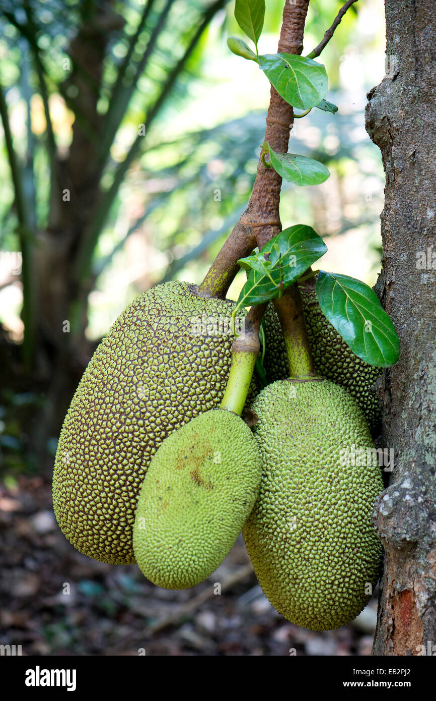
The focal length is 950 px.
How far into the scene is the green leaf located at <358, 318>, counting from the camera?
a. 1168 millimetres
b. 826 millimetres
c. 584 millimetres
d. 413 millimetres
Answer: a. 1168 millimetres
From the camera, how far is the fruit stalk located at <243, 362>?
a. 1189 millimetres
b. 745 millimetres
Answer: a. 1189 millimetres
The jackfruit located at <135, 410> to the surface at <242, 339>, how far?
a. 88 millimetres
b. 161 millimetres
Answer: b. 161 millimetres
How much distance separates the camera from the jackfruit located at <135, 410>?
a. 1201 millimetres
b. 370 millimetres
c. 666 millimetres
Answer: a. 1201 millimetres
